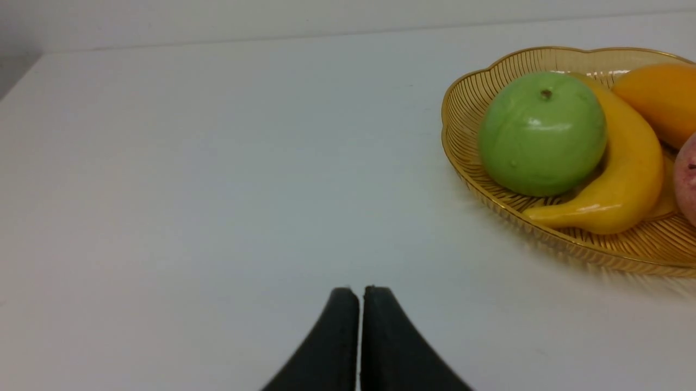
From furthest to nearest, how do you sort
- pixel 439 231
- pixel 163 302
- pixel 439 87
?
pixel 439 87, pixel 439 231, pixel 163 302

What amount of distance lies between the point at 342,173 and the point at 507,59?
0.173m

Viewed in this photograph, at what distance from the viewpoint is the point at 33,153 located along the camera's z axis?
41.4 cm

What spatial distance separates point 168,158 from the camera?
1.318 feet

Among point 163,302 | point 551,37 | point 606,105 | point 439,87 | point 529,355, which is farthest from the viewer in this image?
point 551,37

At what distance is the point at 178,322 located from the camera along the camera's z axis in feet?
0.940

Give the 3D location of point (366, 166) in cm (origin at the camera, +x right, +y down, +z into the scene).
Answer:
(1.3, -2.7, 38.5)

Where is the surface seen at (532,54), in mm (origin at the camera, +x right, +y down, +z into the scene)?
(156, -127, 423)

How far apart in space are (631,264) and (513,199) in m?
0.092

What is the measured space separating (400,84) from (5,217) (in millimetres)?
345

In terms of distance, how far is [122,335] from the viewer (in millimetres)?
281

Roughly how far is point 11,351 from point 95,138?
20.7 cm

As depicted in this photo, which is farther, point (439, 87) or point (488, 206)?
point (439, 87)

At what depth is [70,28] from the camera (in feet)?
1.757

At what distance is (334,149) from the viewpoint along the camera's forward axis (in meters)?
0.402

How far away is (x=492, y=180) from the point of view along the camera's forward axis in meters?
0.356

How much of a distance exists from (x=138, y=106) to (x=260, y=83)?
0.115m

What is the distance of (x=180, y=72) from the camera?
509 mm

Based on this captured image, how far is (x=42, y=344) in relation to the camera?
0.279 metres

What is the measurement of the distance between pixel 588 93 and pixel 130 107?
1.269 feet

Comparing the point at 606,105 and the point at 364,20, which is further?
the point at 364,20

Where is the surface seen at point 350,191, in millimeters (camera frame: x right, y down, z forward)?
(1, -7, 364)

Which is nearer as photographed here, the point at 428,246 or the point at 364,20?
the point at 428,246
